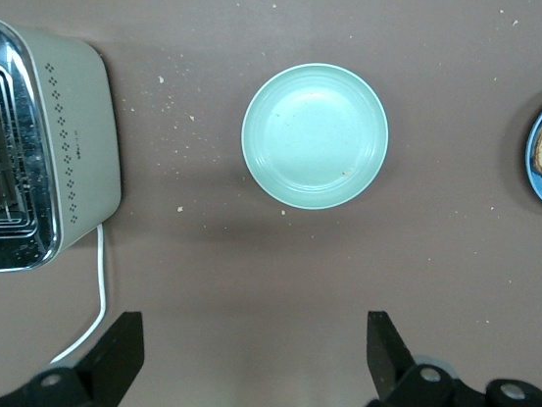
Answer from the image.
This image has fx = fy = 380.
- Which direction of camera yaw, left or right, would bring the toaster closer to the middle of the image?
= left
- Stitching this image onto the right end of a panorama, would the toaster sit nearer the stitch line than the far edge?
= yes
